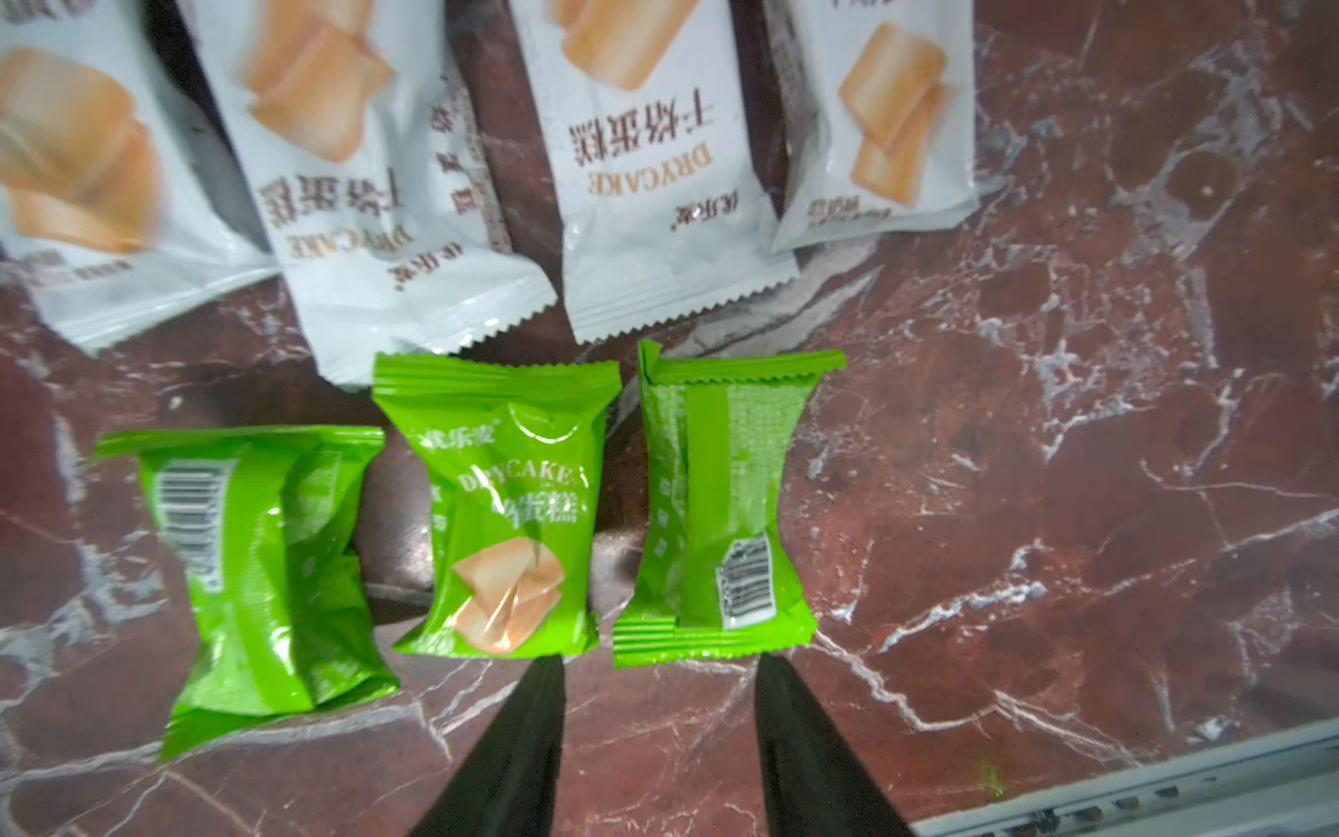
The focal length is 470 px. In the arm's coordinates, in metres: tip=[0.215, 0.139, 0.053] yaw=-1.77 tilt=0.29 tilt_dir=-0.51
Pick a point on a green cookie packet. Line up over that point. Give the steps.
Green cookie packet: at (718, 600)
Spot straight below the gripper: (651, 605)
Gap right in the picture ≈ 0.017 m
Gap up in the picture ≈ 0.003 m
Picture right, in the arm's axes = (cos(yaw), sin(yaw)) = (cos(-1.77), sin(-1.77)) = (-0.198, -0.980)
Picture up, in the arm's axes = (-sin(yaw), cos(yaw)) = (0.980, -0.198)
Move = gap right · picture right + gap up · picture up = 0.017 · (-0.198, -0.980) + 0.003 · (0.980, -0.198) = (0.000, -0.017) m
New position = tip + move = (0.215, 0.139) + (0.000, -0.017) = (0.215, 0.122) m
Distance to move = √(0.000² + (-0.017)²) = 0.017 m
Lined up before the move (within 0.02 m)? 0.017 < 0.02, so yes
